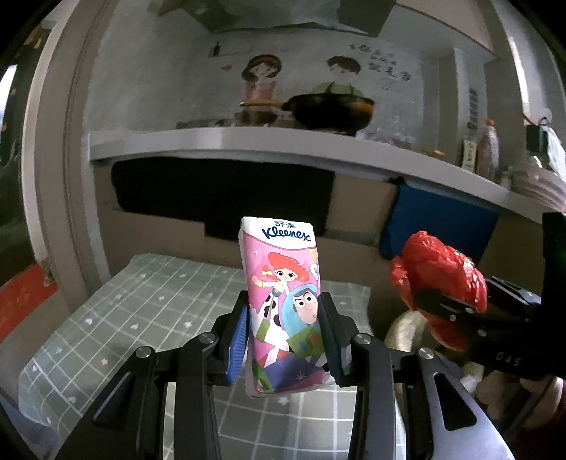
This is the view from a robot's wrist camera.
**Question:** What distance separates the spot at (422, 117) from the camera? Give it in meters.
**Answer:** 0.798 m

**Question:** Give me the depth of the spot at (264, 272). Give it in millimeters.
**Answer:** 113 mm

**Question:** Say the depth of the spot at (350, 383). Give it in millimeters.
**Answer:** 66 mm

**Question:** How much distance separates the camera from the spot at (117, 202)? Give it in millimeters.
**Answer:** 553 mm

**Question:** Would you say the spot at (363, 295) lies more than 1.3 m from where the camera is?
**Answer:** no

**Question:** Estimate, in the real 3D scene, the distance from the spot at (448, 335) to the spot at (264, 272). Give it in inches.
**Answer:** 6.0 in

